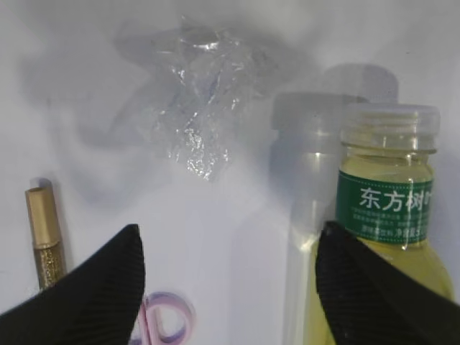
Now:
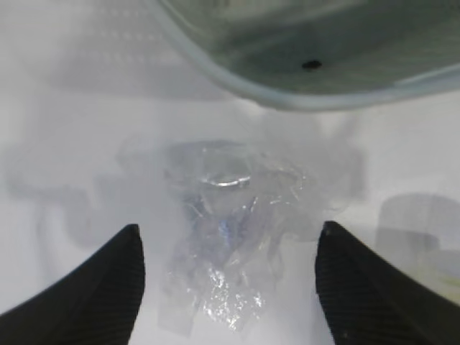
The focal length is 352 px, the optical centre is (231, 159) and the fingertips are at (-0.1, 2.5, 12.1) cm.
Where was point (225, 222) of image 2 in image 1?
[200, 82]
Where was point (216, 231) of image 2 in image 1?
[193, 90]
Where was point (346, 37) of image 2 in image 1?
out of view
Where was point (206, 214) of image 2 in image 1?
[184, 73]
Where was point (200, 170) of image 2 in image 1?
[179, 34]
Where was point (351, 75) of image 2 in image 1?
out of view
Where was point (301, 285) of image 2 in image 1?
[257, 137]
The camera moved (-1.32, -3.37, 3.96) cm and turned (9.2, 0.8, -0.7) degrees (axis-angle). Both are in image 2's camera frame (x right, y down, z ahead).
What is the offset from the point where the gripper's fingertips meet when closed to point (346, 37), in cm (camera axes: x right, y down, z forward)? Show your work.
In image 1: out of view, so can't triangulate
Estimated depth ~ 14.5 cm
Right of the camera = (x - centre x) * depth / focal length = (346 - 231) * 14.5 / 352 = 4.7 cm
Down from the camera = (y - centre y) * depth / focal length = (37 - 159) * 14.5 / 352 = -5.0 cm
From the fingertips = (right, down, depth) - fingertips = (4.7, -5.0, 14.5) - (-0.1, 2.5, 12.1) = (4.8, -7.5, 2.4) cm
Between the fingers? no
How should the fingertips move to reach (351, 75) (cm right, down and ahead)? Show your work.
In image 1: out of view, so can't triangulate
Estimated depth ~ 14.6 cm
Right of the camera = (x - centre x) * depth / focal length = (351 - 231) * 14.6 / 352 = 5.0 cm
Down from the camera = (y - centre y) * depth / focal length = (75 - 159) * 14.6 / 352 = -3.5 cm
From the fingertips = (right, down, depth) - fingertips = (5.0, -3.5, 14.6) - (-0.1, 2.5, 12.1) = (5.1, -6.0, 2.5) cm
Between the fingers? no
